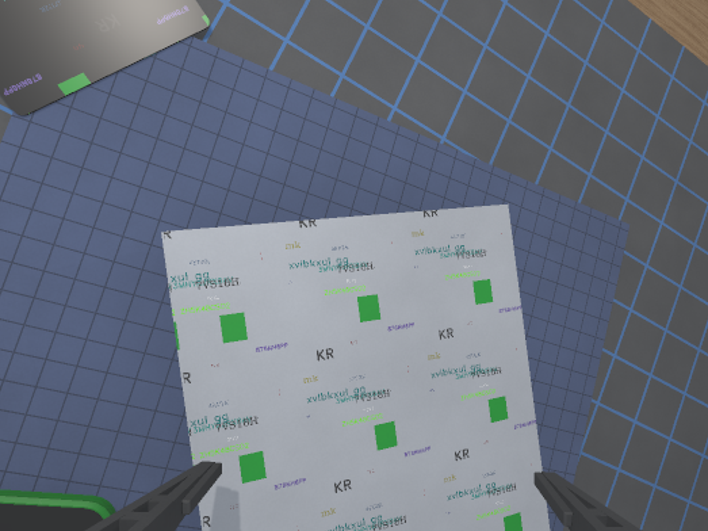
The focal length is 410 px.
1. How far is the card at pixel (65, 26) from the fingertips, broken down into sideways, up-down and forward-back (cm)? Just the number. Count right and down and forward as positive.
[-12.6, -16.5, 3.7]
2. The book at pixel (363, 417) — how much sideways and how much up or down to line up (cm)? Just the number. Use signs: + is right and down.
[-0.6, -0.9]
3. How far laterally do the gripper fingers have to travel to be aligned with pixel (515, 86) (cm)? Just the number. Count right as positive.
7.4
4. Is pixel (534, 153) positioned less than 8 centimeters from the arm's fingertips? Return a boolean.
false
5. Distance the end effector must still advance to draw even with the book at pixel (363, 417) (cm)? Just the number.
2.7
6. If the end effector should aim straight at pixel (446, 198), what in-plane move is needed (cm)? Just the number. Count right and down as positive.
[3.4, -10.4]
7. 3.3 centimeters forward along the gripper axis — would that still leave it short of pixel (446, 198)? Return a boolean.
true
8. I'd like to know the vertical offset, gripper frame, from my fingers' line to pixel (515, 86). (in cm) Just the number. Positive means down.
-16.8
